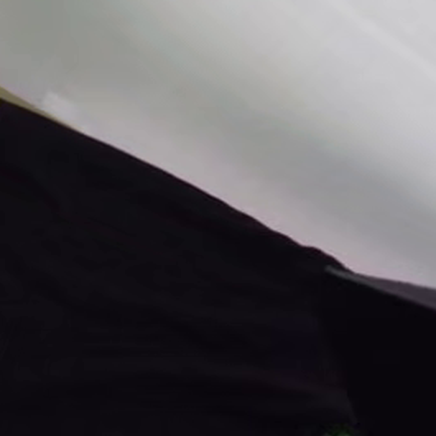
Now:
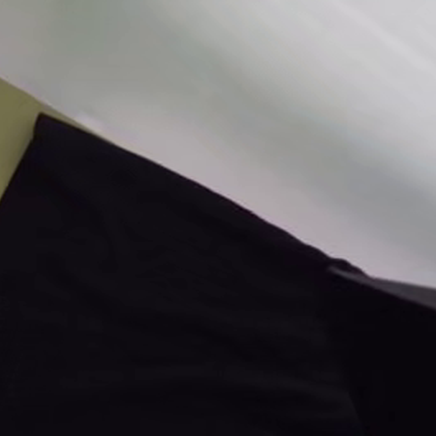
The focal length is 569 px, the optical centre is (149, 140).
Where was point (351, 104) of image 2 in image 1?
[319, 92]
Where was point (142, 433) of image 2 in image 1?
[105, 429]
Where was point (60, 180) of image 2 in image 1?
[18, 167]
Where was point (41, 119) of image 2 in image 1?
[0, 105]
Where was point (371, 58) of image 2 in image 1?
[339, 45]
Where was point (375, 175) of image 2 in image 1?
[345, 164]
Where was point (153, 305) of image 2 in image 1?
[116, 297]
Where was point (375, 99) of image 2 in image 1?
[344, 87]
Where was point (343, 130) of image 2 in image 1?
[311, 119]
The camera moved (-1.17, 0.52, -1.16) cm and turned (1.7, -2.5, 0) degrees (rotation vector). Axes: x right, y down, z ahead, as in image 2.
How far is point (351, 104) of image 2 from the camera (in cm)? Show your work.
In image 1: (319, 92)
Lens distortion: too large to triangulate
Depth by eye ≈ 50.3 cm
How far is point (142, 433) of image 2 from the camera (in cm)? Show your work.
In image 1: (105, 429)
Lens distortion: too large to triangulate
Depth by eye ≈ 40.1 cm
